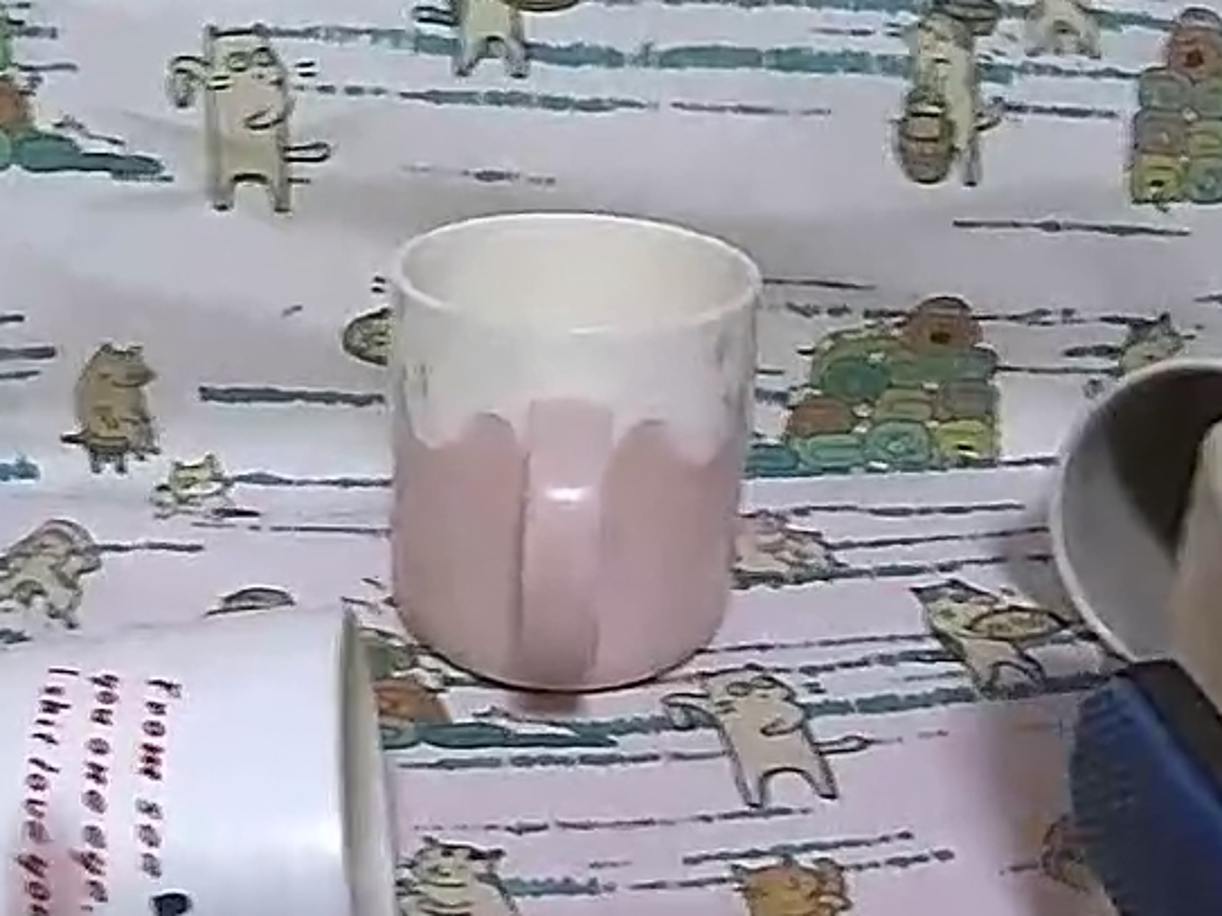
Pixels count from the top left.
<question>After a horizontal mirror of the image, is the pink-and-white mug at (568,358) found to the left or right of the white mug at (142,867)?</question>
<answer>left</answer>
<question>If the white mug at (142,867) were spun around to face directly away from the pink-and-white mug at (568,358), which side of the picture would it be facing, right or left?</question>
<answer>left</answer>
